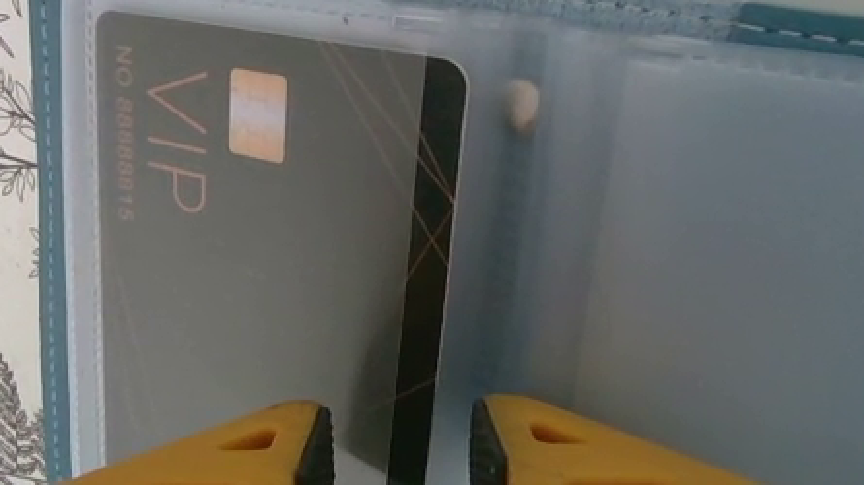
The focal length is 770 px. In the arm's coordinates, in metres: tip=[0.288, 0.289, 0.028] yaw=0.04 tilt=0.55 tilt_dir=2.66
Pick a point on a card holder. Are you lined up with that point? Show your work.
Card holder: pixel (734, 245)
Going straight down, the gripper lands at: (445, 391)
Offset right in the picture ≈ 0.034 m
Offset up in the picture ≈ 0.027 m
Picture right, in the arm's axes = (cos(yaw), sin(yaw)) = (cos(0.04), sin(0.04)) = (0.999, 0.040)
Picture up, in the arm's axes = (-sin(yaw), cos(yaw)) = (-0.040, 0.999)
Move = offset right * picture right + offset up * picture up = 0.034 * (0.999, 0.040) + 0.027 * (-0.040, 0.999) = (0.033, 0.028) m
Goal = tip + move = (0.288, 0.289) + (0.033, 0.028) = (0.321, 0.317) m
Length of the move = sqrt(0.033^2 + 0.028^2) = 0.043 m
Lined up (within 0.02 m)? 0.043 >= 0.02, so no
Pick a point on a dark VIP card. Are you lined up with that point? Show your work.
Dark VIP card: pixel (276, 169)
Going straight down, the gripper lands at: (445, 391)
Offset right in the picture ≈ -0.026 m
Offset up in the picture ≈ 0.029 m
Picture right, in the arm's axes = (cos(yaw), sin(yaw)) = (cos(0.04), sin(0.04)) = (0.999, 0.040)
Picture up, in the arm's axes = (-sin(yaw), cos(yaw)) = (-0.040, 0.999)
Move = offset right * picture right + offset up * picture up = -0.026 * (0.999, 0.040) + 0.029 * (-0.040, 0.999) = (-0.027, 0.028) m
Goal = tip + move = (0.288, 0.289) + (-0.027, 0.028) = (0.261, 0.317) m
Length of the move = sqrt((-0.027)^2 + 0.028^2) = 0.039 m
Lined up (within 0.02 m)? 0.039 >= 0.02, so no
